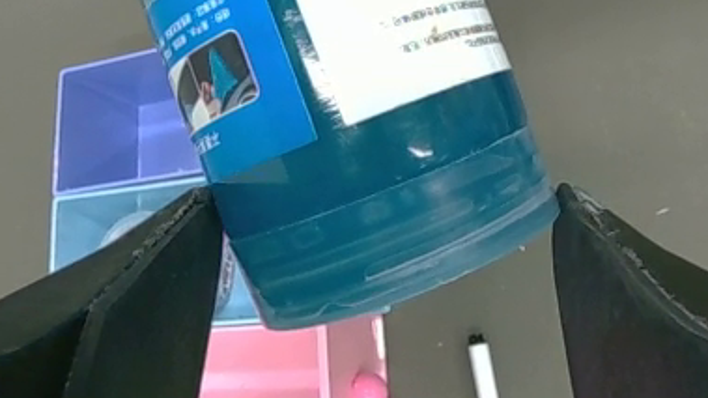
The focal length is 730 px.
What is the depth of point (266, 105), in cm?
12.0
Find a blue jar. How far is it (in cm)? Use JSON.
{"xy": [340, 75], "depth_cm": 11.7}
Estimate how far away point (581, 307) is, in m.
0.122
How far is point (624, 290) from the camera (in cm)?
9.9
